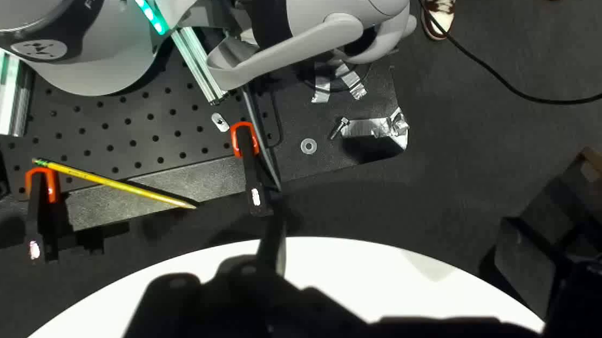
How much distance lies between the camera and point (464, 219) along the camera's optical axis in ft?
4.091

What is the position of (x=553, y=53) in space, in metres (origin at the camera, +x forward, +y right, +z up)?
(1.286, 0.840, 0.386)

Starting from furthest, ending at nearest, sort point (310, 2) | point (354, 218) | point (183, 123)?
point (354, 218)
point (183, 123)
point (310, 2)

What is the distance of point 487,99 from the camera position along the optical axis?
50.05 inches

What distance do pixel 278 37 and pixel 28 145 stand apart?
0.330 meters

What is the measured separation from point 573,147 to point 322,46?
1.315 meters

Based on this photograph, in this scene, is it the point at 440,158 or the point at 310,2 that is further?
the point at 440,158

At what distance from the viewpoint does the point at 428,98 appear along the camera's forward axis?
1.263 metres

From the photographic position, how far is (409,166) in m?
1.252

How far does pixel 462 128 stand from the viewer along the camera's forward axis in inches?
49.74

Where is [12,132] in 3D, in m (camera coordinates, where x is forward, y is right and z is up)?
(0.442, -0.310, 0.039)

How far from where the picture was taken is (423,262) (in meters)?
0.491

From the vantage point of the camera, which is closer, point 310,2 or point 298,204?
point 310,2

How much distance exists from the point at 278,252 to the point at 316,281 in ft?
1.238

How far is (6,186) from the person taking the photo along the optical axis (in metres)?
0.460

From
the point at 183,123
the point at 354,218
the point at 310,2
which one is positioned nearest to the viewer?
the point at 310,2

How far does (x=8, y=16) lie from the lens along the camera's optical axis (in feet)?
0.980

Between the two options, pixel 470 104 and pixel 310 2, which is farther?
pixel 470 104

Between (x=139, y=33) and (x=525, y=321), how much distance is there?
1.840 feet

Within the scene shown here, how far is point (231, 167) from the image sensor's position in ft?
1.548

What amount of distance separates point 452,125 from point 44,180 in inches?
44.59

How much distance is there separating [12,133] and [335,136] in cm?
35.3

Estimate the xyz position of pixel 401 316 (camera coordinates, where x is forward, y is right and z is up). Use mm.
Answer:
(486, 126, -184)
